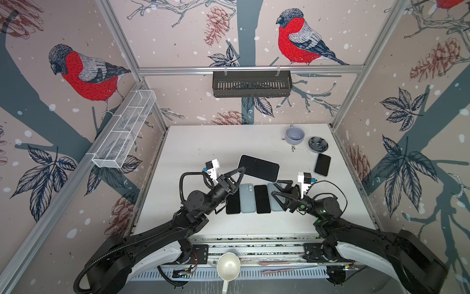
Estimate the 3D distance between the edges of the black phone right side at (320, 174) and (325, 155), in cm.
14.0
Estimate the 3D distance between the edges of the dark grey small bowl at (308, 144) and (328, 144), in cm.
11.7
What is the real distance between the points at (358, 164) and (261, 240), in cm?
71.2
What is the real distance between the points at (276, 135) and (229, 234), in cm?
66.7
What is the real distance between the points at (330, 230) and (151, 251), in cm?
56.8
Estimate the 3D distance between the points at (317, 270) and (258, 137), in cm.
74.8
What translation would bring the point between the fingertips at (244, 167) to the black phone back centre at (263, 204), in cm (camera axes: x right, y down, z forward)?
9.8, 21.6, 22.6
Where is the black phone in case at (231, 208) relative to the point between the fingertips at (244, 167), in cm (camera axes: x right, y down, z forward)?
-5.6, 22.8, 21.3
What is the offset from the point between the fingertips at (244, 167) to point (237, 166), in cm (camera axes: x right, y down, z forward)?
-2.4, -0.4, 0.0
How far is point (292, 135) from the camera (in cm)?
114.7
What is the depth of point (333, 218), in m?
0.576
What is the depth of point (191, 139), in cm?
117.8
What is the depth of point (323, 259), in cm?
72.7
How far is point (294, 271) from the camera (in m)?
0.707
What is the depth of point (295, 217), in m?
0.847
